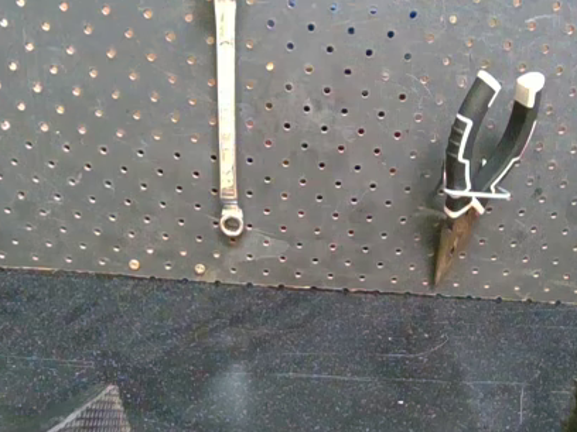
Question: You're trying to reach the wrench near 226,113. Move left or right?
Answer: Left.

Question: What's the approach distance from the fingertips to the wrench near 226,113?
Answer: About 24.5 cm.

